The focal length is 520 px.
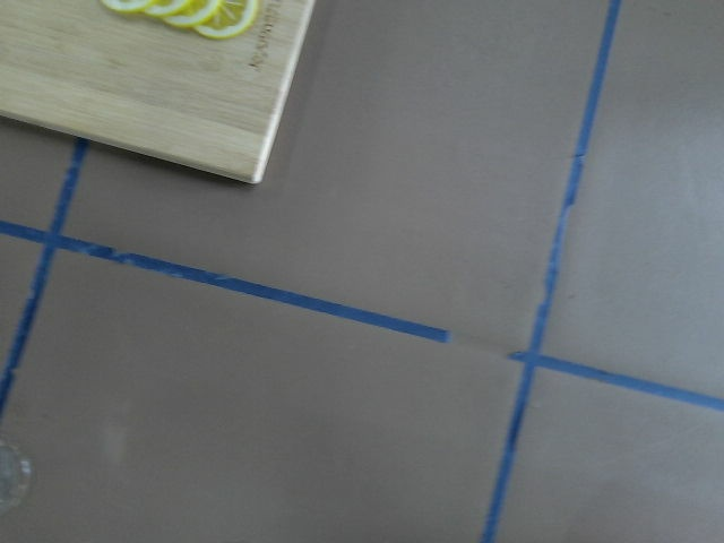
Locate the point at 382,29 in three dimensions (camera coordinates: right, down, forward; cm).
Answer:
(1.7, -20.3, 44.2)

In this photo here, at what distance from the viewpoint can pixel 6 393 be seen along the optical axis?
396mm

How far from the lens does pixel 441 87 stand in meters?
0.442

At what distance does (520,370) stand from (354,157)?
0.223 meters

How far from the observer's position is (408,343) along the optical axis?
426mm

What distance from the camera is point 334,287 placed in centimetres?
42.3

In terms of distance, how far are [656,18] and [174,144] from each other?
43.0 centimetres

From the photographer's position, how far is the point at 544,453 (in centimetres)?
42.9

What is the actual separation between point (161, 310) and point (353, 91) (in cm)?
23.7

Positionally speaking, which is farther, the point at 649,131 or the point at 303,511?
the point at 649,131

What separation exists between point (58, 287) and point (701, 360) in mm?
531

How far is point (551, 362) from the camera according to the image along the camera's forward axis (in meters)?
0.435

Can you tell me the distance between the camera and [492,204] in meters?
0.439

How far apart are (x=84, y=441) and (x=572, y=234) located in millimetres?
425

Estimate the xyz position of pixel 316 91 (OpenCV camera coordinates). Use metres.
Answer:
(-0.039, -0.148, 0.434)

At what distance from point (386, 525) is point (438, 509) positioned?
0.142 ft

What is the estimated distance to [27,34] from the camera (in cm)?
39.9

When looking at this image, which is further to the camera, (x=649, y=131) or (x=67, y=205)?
(x=649, y=131)

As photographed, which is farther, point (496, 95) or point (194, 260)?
point (496, 95)

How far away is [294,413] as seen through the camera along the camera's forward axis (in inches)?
16.32

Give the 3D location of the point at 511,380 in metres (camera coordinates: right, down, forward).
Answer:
(0.122, 0.091, 0.431)
